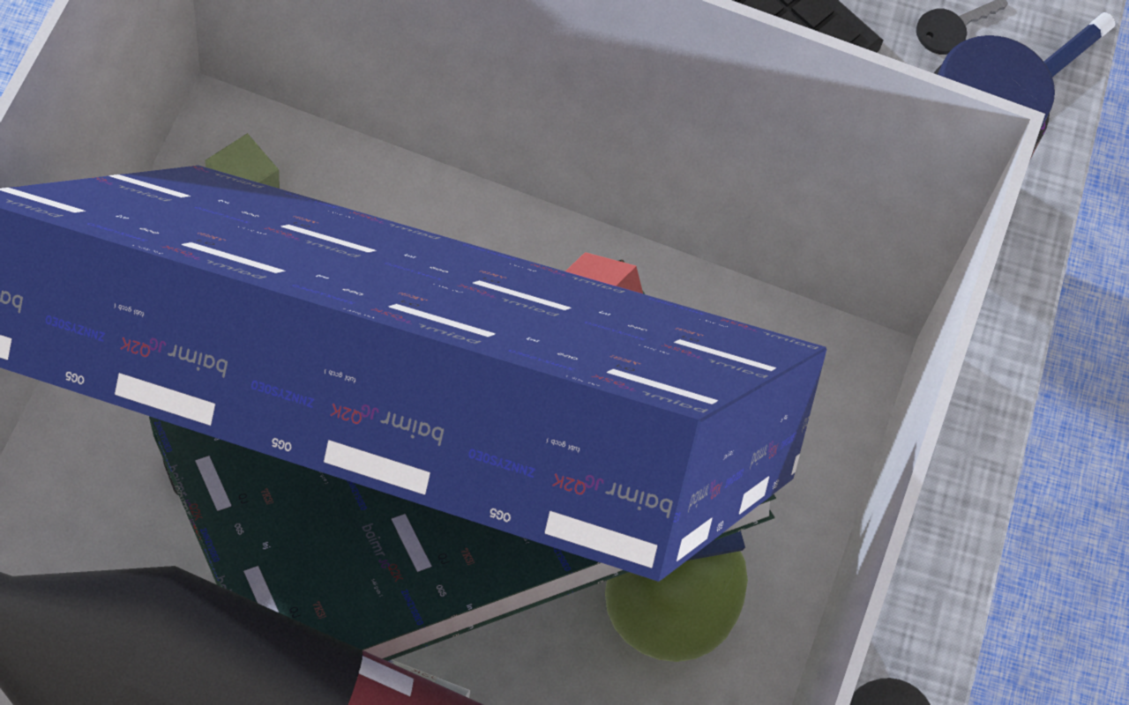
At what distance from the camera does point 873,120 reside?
1056mm

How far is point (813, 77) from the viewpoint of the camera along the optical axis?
1.04 meters

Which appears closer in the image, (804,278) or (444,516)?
(444,516)

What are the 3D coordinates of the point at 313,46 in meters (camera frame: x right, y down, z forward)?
(-0.122, -0.149, 1.173)

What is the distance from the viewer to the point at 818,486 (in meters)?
1.17

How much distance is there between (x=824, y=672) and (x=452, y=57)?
34.3cm

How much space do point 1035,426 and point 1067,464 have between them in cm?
4.1

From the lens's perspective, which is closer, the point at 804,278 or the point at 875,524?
the point at 875,524

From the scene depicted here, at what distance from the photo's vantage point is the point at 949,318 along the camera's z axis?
3.434ft

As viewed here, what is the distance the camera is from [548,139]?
1170 mm

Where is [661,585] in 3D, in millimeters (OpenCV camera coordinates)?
(43, 104, 1073)

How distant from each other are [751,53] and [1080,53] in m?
0.31

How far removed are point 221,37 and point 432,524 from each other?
0.32 meters

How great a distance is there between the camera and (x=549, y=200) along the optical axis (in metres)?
1.22

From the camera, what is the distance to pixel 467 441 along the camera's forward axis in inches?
32.26

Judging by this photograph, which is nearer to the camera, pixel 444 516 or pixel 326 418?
pixel 326 418

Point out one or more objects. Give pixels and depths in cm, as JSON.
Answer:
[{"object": "key", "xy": [951, 25], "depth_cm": 129.0}]

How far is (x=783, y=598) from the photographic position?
3.755 ft
